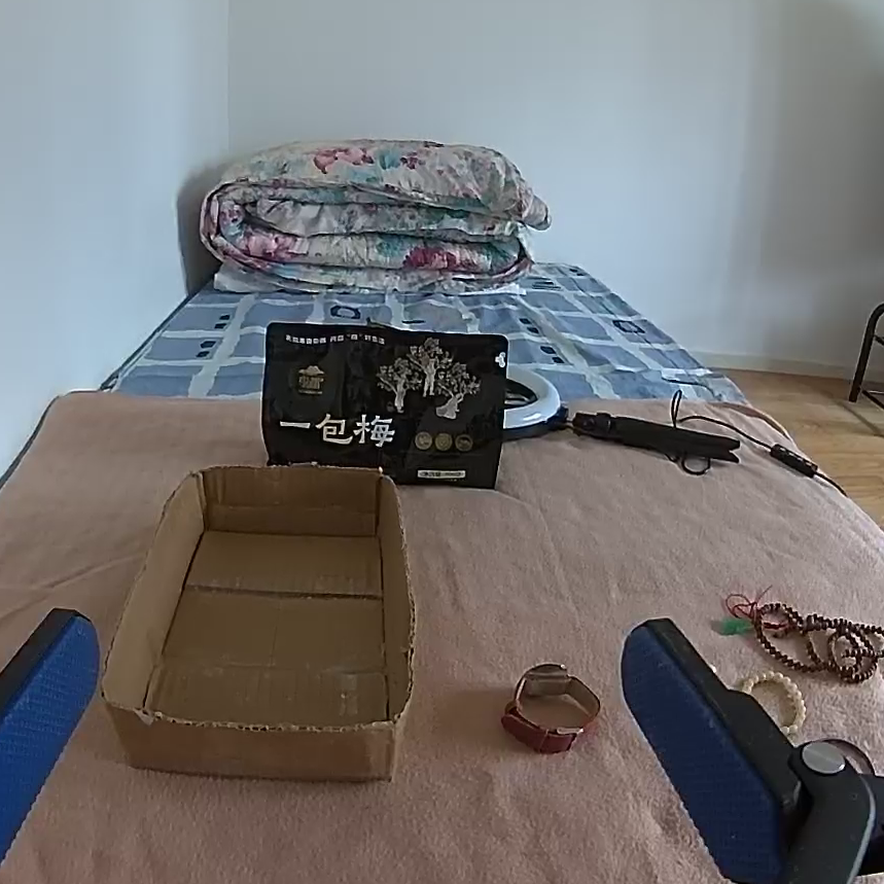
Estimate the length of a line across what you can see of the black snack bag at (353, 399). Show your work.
Physical size ~ 23.7 cm
Edge pixels: (262, 392), (504, 413)
Apparent size = sqrt((504 - 262)**2 + (413 - 392)**2) = 243 px
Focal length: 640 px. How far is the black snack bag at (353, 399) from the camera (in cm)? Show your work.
Depth = focal length * physical size / apparent size = 640 * 23.7 / 243 = 62.4 cm
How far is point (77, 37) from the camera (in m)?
0.674
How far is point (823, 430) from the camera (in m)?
1.528
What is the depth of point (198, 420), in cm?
74.3
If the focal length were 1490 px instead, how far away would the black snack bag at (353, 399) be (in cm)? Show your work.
Depth = focal length * physical size / apparent size = 1490 * 23.7 / 243 = 145.3 cm
